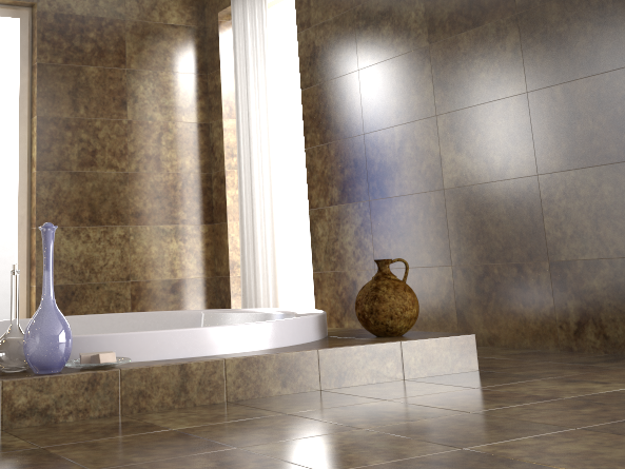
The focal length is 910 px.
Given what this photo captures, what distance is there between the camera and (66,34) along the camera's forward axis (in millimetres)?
5906

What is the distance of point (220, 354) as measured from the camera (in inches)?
117

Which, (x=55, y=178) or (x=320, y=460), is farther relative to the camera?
(x=55, y=178)

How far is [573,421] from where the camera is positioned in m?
2.29

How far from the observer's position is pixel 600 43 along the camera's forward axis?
3670mm

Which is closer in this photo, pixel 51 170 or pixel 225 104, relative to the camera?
pixel 51 170

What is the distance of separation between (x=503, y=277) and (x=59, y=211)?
2965 millimetres

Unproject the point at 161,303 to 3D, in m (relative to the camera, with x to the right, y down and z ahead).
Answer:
(-1.00, 0.44, 6.20)

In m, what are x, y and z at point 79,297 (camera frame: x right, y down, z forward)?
(-1.48, 0.40, 5.89)

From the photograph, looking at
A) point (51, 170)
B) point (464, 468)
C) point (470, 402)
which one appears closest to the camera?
point (464, 468)

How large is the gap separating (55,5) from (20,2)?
23cm

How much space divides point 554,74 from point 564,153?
1.09 ft

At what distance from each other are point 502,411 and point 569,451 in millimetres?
529

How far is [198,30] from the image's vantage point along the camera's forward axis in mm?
6472

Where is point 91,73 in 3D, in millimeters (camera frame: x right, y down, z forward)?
(-1493, -1070, 5995)

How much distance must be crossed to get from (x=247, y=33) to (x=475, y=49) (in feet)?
6.92

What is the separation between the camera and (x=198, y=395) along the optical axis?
2.79 metres

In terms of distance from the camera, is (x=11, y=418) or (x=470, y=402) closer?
(x=11, y=418)

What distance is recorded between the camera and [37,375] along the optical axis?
255 cm

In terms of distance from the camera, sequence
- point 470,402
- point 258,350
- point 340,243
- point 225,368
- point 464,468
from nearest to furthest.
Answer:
1. point 464,468
2. point 470,402
3. point 225,368
4. point 258,350
5. point 340,243

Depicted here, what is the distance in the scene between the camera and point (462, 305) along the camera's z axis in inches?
174

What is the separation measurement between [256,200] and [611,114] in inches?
107

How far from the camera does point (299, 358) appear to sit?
2988mm
